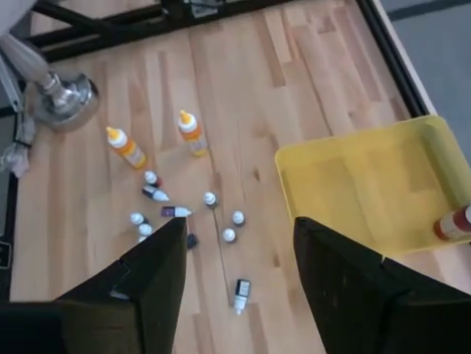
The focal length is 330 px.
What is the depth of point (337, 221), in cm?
50.8
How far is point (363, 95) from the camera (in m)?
0.581
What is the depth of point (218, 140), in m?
0.593
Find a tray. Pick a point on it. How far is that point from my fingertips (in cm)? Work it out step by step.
Where the fingertips would meet: at (247, 235), depth ≈ 10.9 cm
Tray: at (375, 181), depth ≈ 52.2 cm
Ahead = object depth − fingertip depth = 52.2 − 10.9 = 41.3 cm
Right of the fingertips ≈ 24.6 cm
Down from the fingertips ≈ -1.5 cm
Total distance = √(ahead² + right² + down²) = √(41.3² + 24.6² + (-1.5)²) = 48.1 cm
